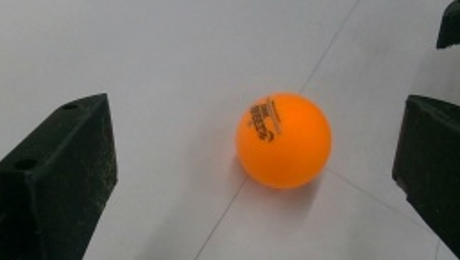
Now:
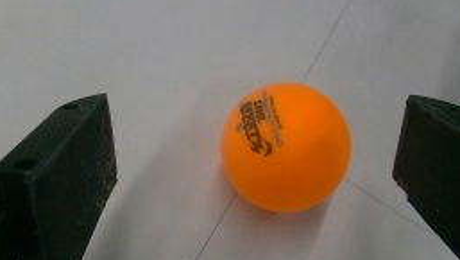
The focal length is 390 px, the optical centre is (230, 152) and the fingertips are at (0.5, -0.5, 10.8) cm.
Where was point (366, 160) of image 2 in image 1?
[347, 157]
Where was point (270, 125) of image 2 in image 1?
[272, 120]
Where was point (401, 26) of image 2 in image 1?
[377, 56]
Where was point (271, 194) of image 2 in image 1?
[273, 171]
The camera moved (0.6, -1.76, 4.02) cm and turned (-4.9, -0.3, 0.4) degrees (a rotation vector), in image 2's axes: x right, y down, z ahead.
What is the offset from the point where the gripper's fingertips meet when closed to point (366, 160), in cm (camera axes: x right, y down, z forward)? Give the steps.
Same point in image 1: (347, 157)
Lens distortion: small
Corrected for the turn = (347, 157) rotated by (4.9, 0.3, -0.4) degrees = (349, 123)
Disparity in y = 123 - 160 = -37 px
Pixels from centre = 123 - 152 = -29 px
Depth = (focal length × move down - pixels from centre × move ahead) / disparity = (390 × (-1.76) - (-29) × 4.02) / (-37) = (-686.4 - (-116.58)) / (-37) = -569.82 / (-37) = 15.4 cm
Right of the camera = (x - centre x) × depth / focal length = (366 - 230) × 15.4 / 390 = 5.4 cm
Down from the camera = (y - centre y) × depth / focal length = (160 - 152) × 15.4 / 390 = 0.3 cm
From the fingertips = (right, down, depth) - fingertips = (5.4, 0.3, 15.4) - (0.5, -0.5, 10.8) = (4.9, 0.8, 4.6) cm
Between the fingers? no
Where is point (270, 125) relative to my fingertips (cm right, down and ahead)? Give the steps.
Same point in image 1: (272, 120)
Lens distortion: small
Corrected for the turn = (272, 120) rotated by (4.9, 0.3, -0.4) degrees = (274, 86)
Disparity in y = 86 - 125 = -39 px
Pixels from centre = 86 - 152 = -66 px
Depth = (focal length × move down - pixels from centre × move ahead) / disparity = (390 × (-1.76) - (-66) × 4.02) / (-39) = (-686.4 - (-265.32)) / (-39) = -421.08 / (-39) = 10.8 cm
Right of the camera = (x - centre x) × depth / focal length = (270 - 230) × 10.8 / 390 = 1.1 cm
Down from the camera = (y - centre y) × depth / focal length = (125 - 152) × 10.8 / 390 = -0.7 cm
From the fingertips = (right, down, depth) - fingertips = (1.1, -0.7, 10.8) - (0.5, -0.5, 10.8) = (0.6, -0.2, 0.0) cm
Between the fingers? yes
